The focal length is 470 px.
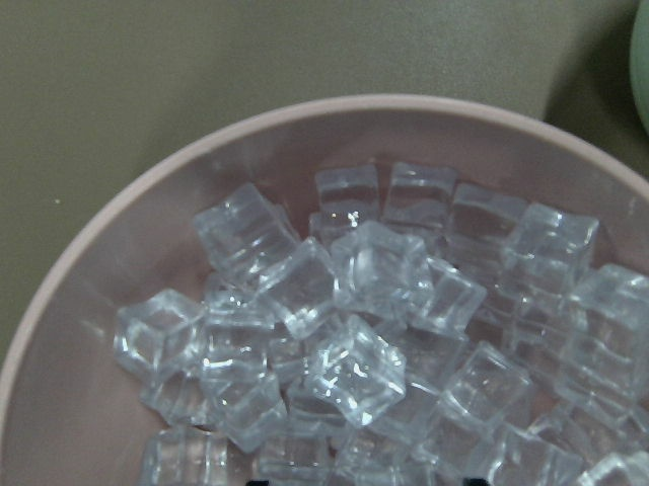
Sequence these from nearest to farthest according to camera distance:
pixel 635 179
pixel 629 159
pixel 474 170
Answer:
pixel 635 179
pixel 474 170
pixel 629 159

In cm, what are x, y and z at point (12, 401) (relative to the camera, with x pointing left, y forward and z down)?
(8.0, 11.9, 4.1)

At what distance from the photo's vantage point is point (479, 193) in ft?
0.475

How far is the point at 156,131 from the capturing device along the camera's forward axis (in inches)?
8.28

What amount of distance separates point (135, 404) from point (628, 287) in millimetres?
161

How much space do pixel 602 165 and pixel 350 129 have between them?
2.41 inches

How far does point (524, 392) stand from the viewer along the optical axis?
0.160m

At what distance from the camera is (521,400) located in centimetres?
16.0

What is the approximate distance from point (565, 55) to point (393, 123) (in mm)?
132

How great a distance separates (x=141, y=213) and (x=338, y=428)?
100 mm

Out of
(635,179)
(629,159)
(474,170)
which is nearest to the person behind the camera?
(635,179)

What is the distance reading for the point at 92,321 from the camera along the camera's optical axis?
0.446 ft

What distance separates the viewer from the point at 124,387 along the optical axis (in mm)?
157

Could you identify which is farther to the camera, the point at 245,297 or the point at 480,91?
the point at 480,91

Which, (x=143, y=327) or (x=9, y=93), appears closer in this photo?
(x=143, y=327)

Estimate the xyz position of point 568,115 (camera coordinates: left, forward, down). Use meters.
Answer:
(-0.106, 0.205, -0.055)

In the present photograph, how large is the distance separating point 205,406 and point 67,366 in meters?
0.049

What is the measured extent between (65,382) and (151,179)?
69mm

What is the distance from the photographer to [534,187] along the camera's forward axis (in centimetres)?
13.4

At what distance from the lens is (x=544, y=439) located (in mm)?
160

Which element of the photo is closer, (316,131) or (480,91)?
(316,131)

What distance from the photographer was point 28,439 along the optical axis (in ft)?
0.413

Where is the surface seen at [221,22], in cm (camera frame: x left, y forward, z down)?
(4.6, 20.8, -9.7)
